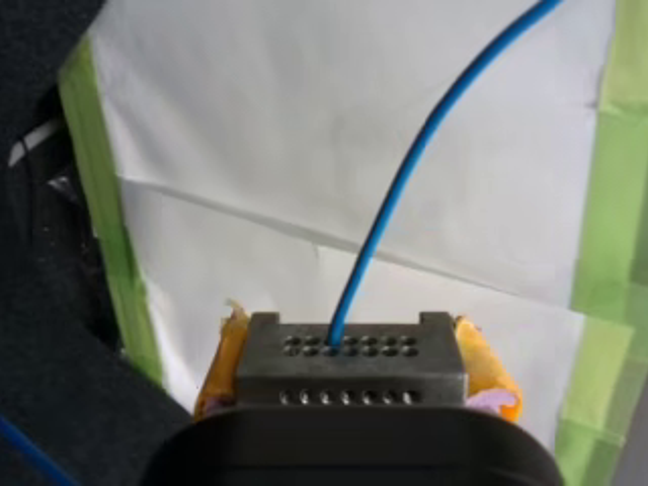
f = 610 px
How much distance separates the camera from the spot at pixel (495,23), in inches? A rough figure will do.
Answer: 13
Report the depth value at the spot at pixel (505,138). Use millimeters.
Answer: 341
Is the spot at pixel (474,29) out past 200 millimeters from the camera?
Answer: Yes.
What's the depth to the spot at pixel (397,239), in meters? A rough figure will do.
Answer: 0.40
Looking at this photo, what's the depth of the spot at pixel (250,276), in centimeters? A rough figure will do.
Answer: 50
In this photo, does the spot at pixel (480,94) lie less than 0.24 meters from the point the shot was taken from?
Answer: No.
